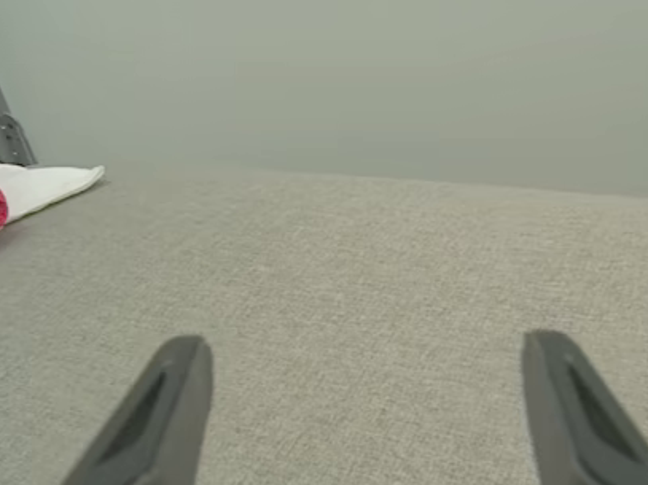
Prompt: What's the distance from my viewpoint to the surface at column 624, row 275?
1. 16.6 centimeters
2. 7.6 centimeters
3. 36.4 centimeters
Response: 3.

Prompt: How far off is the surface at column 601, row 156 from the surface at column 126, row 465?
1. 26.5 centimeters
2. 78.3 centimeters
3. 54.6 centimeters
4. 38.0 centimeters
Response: 2.

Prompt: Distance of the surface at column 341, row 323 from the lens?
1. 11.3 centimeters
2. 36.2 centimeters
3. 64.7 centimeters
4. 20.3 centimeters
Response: 2.

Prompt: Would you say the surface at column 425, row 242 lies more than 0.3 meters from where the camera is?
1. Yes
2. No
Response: 1.

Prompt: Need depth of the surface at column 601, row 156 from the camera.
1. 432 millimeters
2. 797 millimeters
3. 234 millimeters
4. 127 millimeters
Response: 2.

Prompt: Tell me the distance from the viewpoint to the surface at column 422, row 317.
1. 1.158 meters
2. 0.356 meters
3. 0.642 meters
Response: 2.

